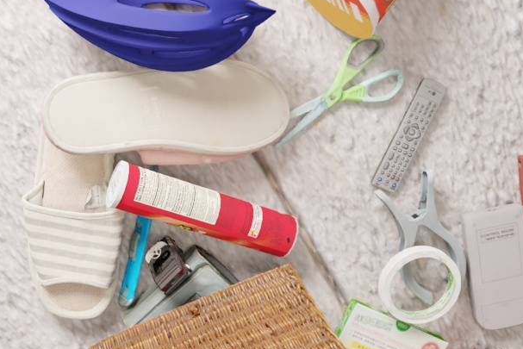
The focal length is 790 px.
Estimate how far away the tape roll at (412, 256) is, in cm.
92.5
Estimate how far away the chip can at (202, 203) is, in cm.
87.7
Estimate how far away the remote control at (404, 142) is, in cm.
91.6
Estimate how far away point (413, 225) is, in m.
0.920
